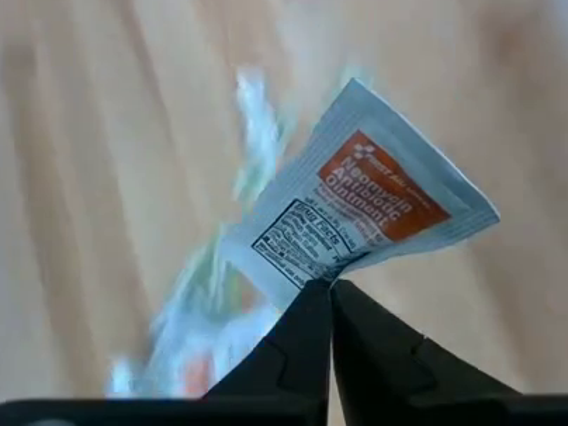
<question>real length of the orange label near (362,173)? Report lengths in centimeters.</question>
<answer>My estimate is 2.4 centimeters.</answer>
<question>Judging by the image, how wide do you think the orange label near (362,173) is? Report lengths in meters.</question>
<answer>0.011 meters, roughly.</answer>
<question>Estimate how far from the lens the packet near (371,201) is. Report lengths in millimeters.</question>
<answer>I'd say 93 millimeters.</answer>
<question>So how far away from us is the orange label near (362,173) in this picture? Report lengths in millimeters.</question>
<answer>I'd say 91 millimeters.</answer>
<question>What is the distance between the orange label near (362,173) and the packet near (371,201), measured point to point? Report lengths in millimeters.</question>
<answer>It's about 6 millimeters.</answer>
